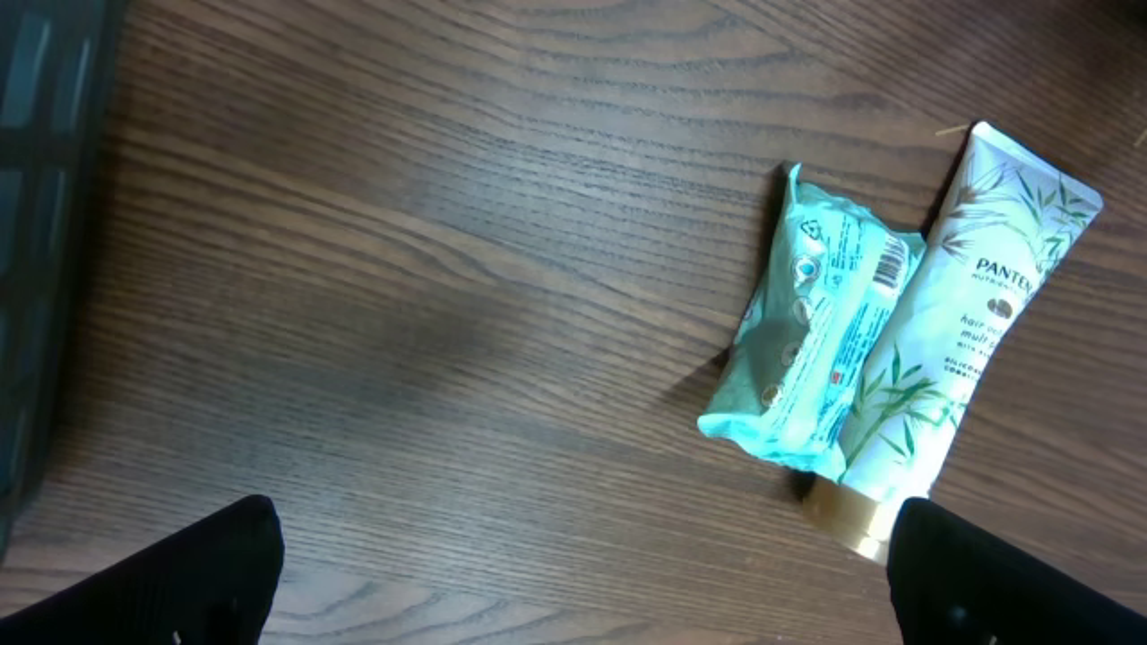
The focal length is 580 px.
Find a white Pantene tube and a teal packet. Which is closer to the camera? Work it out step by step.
White Pantene tube: pixel (1017, 212), depth ≈ 27.4 cm
Teal packet: pixel (843, 262), depth ≈ 24.6 cm
Compare the depths: 24.6 < 27.4
Closer: teal packet
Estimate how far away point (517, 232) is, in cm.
24.0
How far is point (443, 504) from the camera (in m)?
0.260
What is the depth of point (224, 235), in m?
0.216
